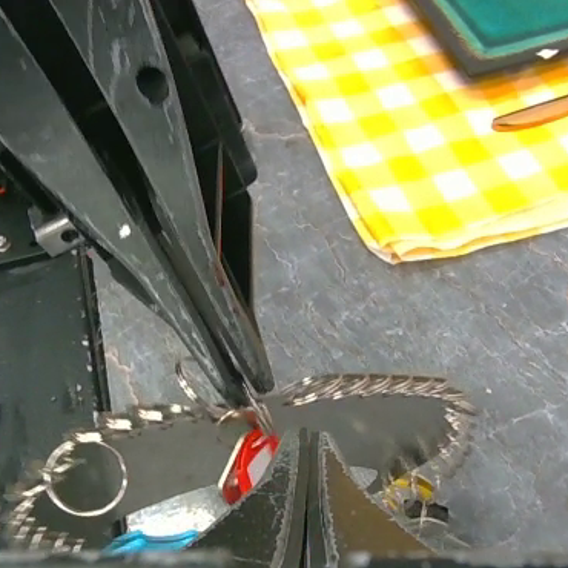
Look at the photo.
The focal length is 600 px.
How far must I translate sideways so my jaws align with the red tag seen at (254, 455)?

1.6 cm left, roughly.

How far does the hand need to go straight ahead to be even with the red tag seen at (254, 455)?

About 1.1 cm along the axis.

